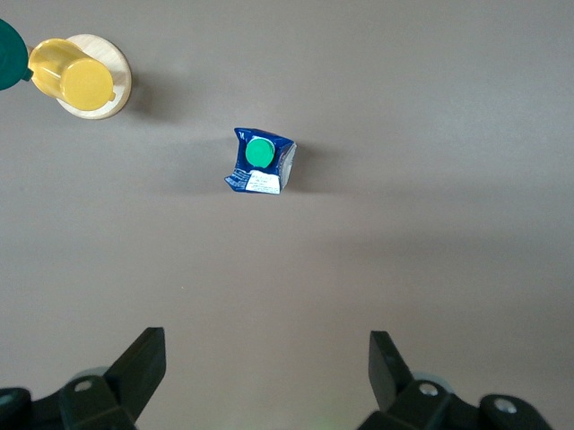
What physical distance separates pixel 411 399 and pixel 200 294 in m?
0.578

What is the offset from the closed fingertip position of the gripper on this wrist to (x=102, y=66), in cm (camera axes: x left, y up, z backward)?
(22.5, 25.4, -26.9)

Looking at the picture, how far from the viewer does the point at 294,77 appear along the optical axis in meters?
0.566

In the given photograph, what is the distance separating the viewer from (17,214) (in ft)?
2.012

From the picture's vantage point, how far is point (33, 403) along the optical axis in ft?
0.335

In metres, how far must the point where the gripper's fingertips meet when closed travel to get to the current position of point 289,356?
0.530

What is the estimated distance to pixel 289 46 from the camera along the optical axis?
1.829 feet

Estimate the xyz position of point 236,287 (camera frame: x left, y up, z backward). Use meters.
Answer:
(0.097, -0.124, -0.633)

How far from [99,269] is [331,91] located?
517 mm

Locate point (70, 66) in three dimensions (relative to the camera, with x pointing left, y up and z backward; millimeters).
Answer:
(264, 183, -415)

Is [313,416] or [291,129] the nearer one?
[291,129]

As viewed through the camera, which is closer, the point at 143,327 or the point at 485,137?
the point at 485,137

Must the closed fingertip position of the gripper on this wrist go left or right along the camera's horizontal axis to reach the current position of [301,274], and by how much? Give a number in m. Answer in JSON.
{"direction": "right", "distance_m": 0.032}

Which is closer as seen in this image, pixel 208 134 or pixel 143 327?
pixel 208 134

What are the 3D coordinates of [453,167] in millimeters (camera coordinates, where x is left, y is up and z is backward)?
(-278, 88, -588)

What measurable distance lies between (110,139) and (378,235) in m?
0.491

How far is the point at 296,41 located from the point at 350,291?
435mm

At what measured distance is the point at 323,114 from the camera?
0.576 m

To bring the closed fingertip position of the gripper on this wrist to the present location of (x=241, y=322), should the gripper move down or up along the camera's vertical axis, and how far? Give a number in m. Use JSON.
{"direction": "down", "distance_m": 0.131}

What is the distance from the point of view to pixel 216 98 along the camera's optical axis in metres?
0.574

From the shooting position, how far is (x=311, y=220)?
60.8cm

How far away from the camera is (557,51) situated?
1.810ft

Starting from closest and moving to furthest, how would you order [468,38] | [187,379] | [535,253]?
1. [468,38]
2. [535,253]
3. [187,379]

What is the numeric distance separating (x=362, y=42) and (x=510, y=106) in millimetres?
266

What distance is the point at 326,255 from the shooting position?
2.032 feet

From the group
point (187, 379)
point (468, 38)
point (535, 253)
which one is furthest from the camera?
point (187, 379)

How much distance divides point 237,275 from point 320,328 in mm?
183
